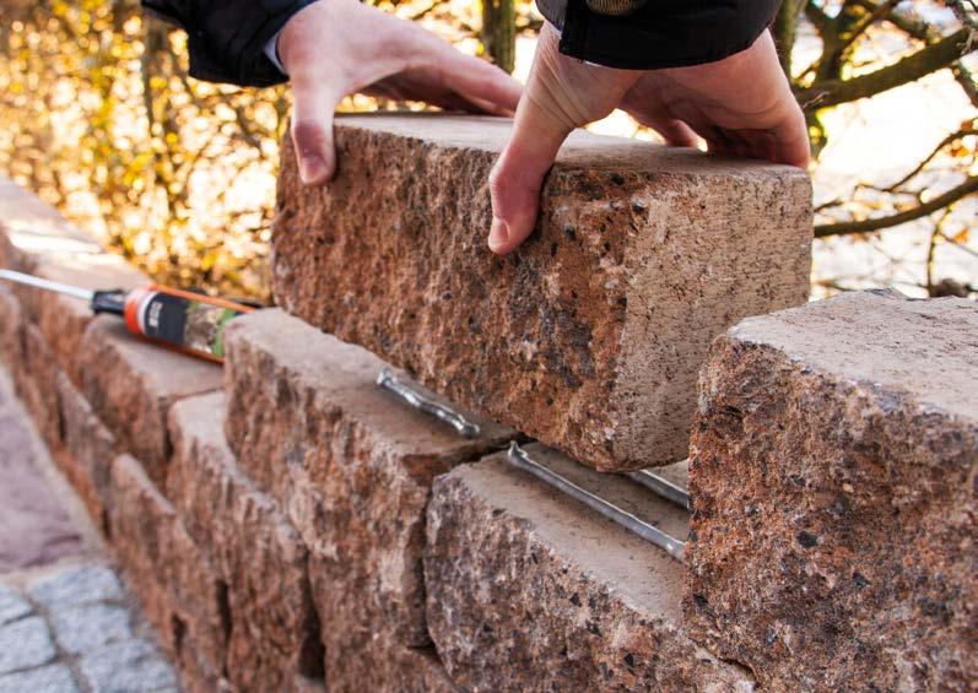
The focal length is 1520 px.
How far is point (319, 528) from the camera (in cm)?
104.4
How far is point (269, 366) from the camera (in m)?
1.101
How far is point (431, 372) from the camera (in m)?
0.904
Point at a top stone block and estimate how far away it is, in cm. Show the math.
Position in the image: (560, 291)
Endpoints: (276, 243), (799, 302)
Size in the image = sqrt((799 - 276)**2 + (302 - 243)**2) = 526 px
Real size ~ 28.0 cm
Distance from the camera = focal length * real size / size in the image = 1520 * 28.0 / 526 = 80.9 cm
